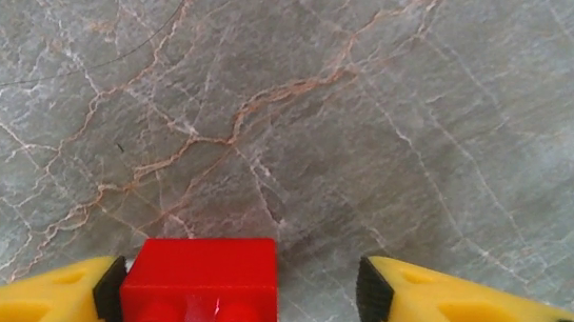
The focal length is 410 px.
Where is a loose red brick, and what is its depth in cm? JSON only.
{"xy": [202, 303], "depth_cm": 8.2}
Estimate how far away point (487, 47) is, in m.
0.09
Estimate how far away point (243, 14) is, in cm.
8.7
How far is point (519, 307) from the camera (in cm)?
6.7
